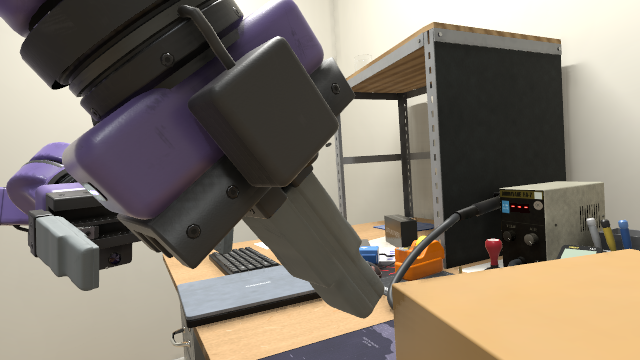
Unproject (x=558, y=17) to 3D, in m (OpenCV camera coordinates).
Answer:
(0.707, -0.482, 1.141)

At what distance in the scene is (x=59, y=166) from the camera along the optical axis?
0.384 meters

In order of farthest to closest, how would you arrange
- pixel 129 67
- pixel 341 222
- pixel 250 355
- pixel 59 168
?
pixel 250 355
pixel 59 168
pixel 341 222
pixel 129 67

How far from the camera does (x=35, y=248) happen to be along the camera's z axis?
0.279m

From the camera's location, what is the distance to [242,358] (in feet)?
1.775

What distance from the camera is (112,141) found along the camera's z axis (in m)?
0.105

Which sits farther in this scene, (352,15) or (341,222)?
(352,15)

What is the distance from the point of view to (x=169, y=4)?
0.361 ft

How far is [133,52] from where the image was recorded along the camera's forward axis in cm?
10.9

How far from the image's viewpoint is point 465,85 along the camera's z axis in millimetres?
929

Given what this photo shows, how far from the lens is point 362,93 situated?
1632mm

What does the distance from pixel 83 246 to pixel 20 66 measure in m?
1.867

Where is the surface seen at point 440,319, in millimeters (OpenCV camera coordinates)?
(40, 46, 126)

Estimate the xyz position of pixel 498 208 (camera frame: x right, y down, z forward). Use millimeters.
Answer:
(428, 68, 923)

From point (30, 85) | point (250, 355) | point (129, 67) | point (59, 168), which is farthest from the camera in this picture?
point (30, 85)

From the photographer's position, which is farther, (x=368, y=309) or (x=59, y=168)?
(x=59, y=168)

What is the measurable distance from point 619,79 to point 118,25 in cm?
126.2

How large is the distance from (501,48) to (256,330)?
0.887 meters

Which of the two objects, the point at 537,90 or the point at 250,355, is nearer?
the point at 250,355

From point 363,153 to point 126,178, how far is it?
2.054m

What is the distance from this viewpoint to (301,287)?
0.766 metres

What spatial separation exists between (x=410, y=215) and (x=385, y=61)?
33.03 inches

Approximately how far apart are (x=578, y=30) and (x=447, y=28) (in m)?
0.484
